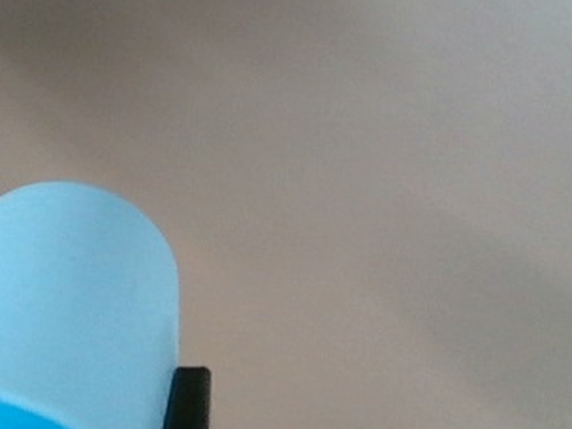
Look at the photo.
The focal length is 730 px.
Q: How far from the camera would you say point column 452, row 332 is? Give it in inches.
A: I'd say 15.6 inches.
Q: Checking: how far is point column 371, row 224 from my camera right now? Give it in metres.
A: Roughly 0.372 metres from the viewpoint.
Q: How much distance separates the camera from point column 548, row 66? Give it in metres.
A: Approximately 0.319 metres.
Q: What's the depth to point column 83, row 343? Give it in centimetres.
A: Around 12.8 centimetres.
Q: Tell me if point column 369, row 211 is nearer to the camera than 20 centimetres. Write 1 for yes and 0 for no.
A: 0
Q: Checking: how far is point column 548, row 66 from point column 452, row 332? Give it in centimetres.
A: Straight line: 14.8 centimetres.
